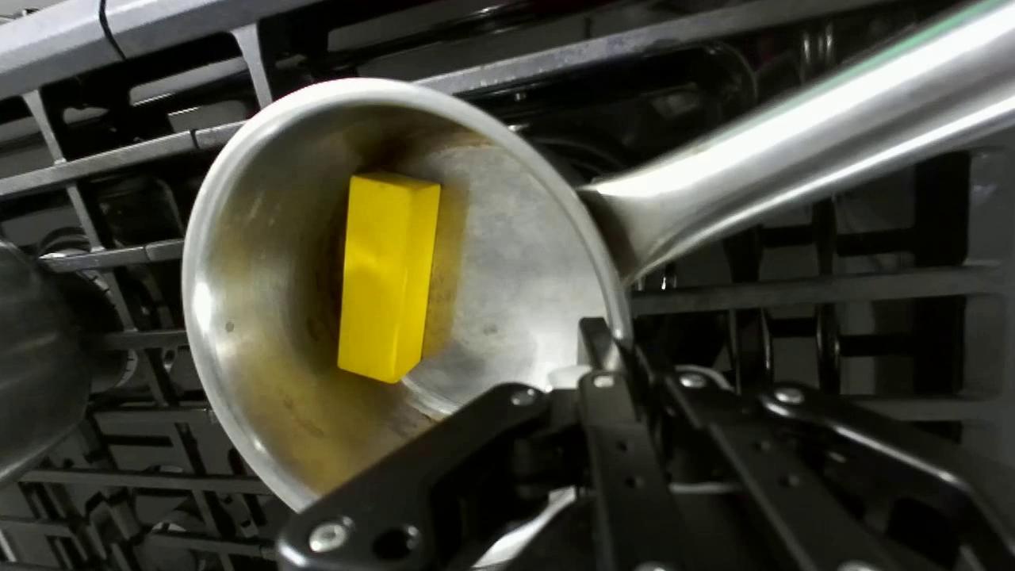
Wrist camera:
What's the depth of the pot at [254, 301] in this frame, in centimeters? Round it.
22 cm or so.

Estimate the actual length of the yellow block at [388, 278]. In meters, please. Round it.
It measures roughly 0.08 m.

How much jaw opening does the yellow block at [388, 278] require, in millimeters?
About 34 mm.

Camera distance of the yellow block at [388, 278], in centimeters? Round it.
Approximately 22 cm.

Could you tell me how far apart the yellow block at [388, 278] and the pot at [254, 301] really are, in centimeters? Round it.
It comes to 5 cm.

